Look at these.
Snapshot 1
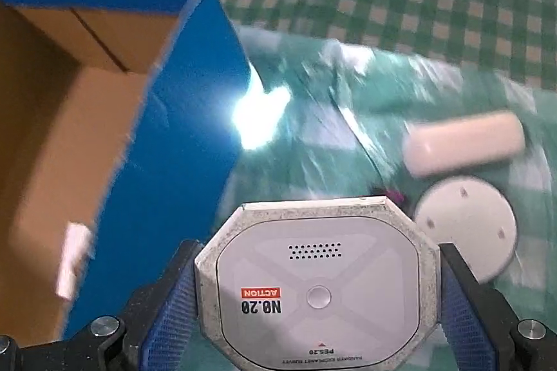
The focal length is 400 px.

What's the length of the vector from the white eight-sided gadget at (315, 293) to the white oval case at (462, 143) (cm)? 13.8 cm
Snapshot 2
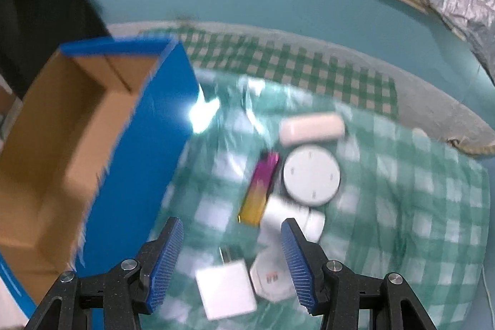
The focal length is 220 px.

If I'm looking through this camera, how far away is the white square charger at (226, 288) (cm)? 17.7 cm
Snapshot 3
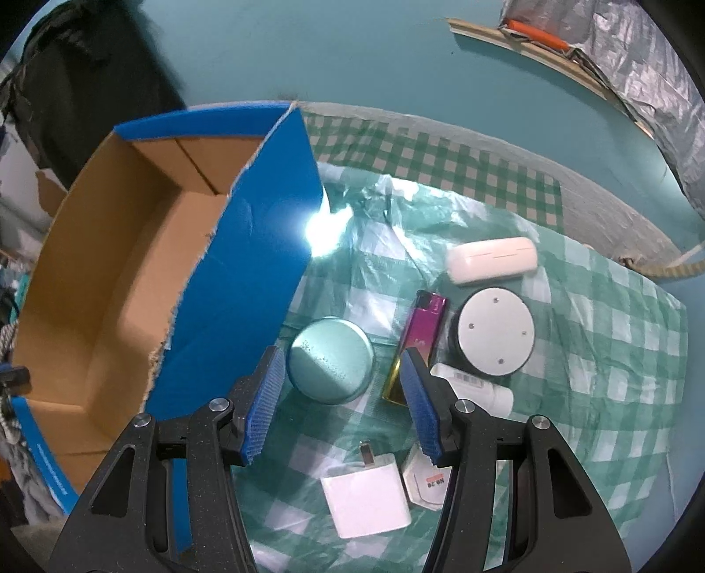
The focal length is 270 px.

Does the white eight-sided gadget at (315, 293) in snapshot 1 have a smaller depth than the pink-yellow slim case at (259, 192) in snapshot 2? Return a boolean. true
